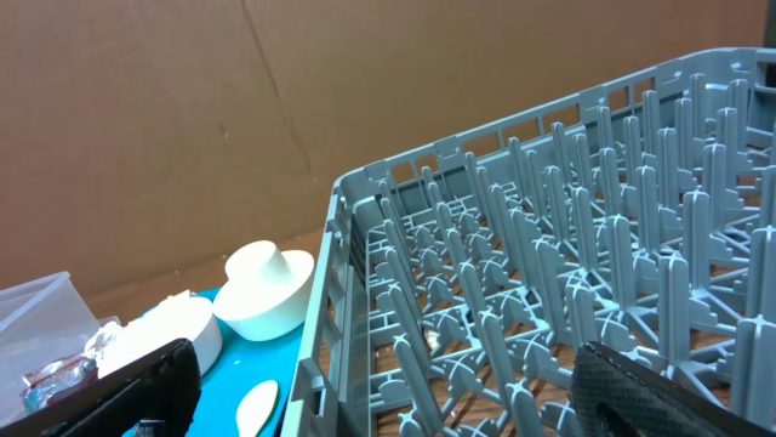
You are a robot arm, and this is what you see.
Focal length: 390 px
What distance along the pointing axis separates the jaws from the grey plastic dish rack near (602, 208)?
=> That'd be 12.2 inches.
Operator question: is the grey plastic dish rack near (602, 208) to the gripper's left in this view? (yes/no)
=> no
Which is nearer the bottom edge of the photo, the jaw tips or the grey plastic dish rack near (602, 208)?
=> The jaw tips are nearer the bottom of the photo than the grey plastic dish rack near (602, 208).
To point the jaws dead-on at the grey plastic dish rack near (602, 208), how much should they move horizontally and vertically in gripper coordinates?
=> The gripper should go 8.9 inches right and 3.6 inches down.
